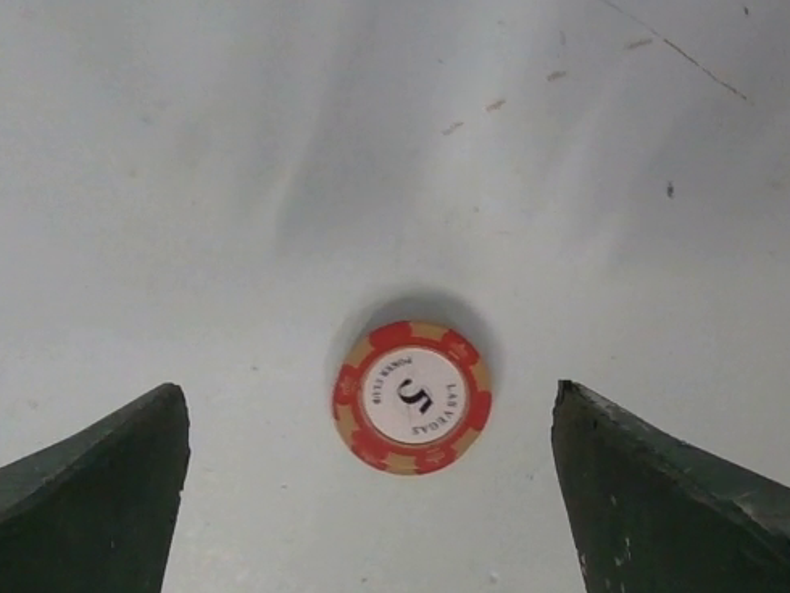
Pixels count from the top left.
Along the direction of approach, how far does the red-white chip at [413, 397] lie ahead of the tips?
1.7 centimetres

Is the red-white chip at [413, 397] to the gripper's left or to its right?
Right

